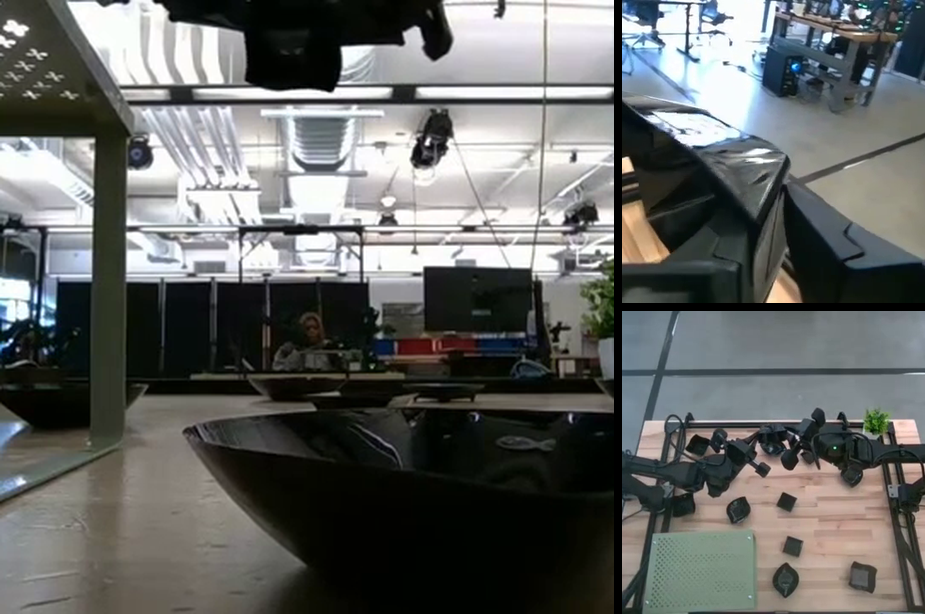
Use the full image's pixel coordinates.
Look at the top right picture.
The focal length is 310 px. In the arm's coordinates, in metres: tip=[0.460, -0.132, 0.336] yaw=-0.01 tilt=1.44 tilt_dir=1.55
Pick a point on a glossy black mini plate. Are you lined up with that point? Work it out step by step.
Glossy black mini plate: at (730, 160)
Going straight down, the gripper lands at: (775, 200)
Offset right in the image ≈ -0.017 m
Offset up in the image ≈ 0.007 m
Image right, in the arm's axes = (cos(yaw), sin(yaw)) = (cos(-0.01), sin(-0.01)) = (1.000, -0.010)
Image up, in the arm's axes = (-sin(yaw), cos(yaw)) = (0.010, 1.000)
Move = offset right × image right + offset up × image up = -0.017 × (1.000, -0.010) + 0.007 × (0.010, 1.000) = (-0.017, 0.007) m
New position = tip + move = (0.460, -0.132) + (-0.017, 0.007) = (0.443, -0.125) m
Distance to move = √((-0.017)² + 0.007²) = 0.018 m
Lined up (within 0.02 m)? 0.018 < 0.02, so yes
